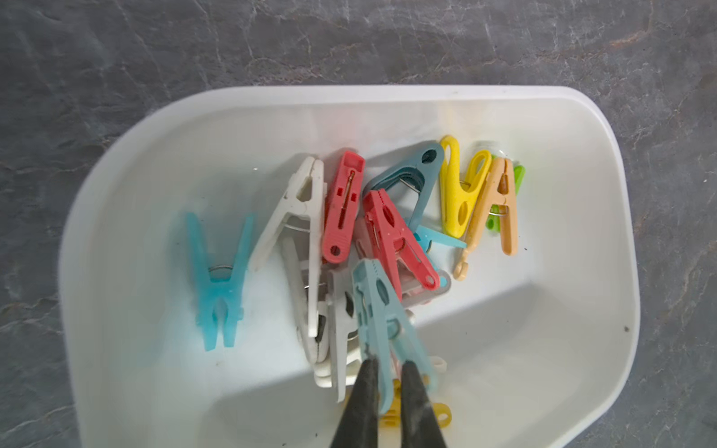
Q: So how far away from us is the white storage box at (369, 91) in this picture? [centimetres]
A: approximately 10.3 centimetres
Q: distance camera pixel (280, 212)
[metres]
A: approximately 0.145 metres
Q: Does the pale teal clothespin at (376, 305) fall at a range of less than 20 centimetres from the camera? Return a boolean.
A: true
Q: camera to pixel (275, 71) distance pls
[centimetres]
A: approximately 15.7 centimetres
